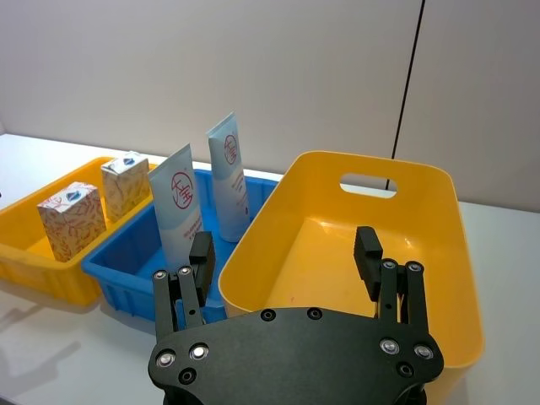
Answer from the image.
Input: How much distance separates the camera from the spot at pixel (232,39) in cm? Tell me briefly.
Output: It's 57.2 cm away.
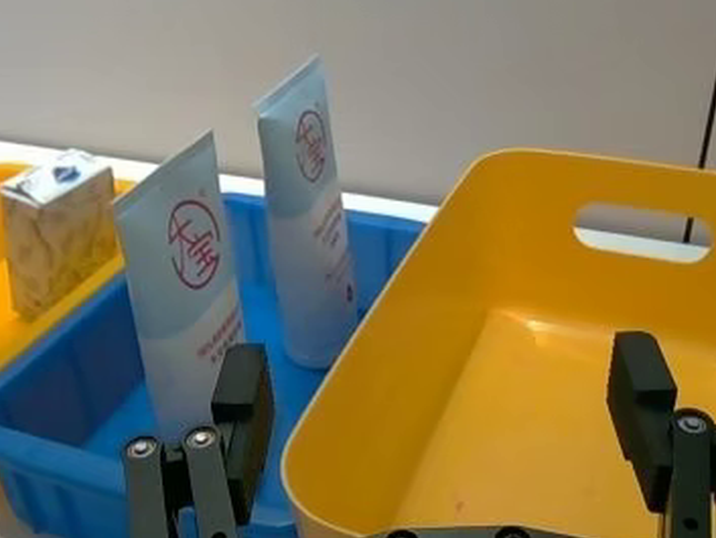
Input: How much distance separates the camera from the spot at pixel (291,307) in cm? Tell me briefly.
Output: It's 44.4 cm away.
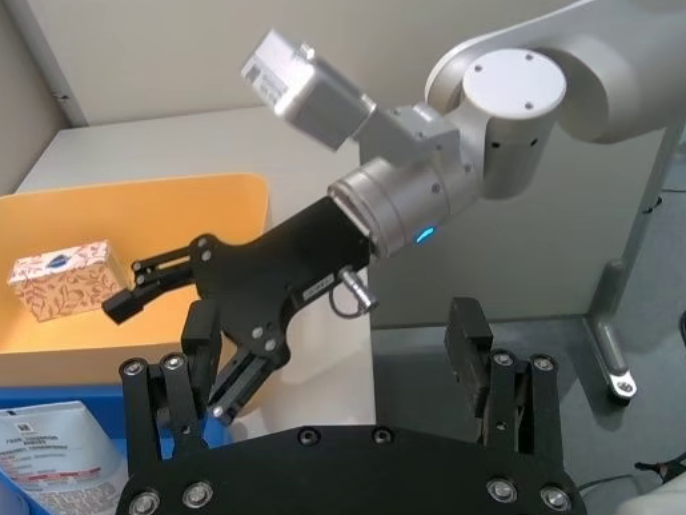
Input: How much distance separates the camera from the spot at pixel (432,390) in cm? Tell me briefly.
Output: It's 121.3 cm away.
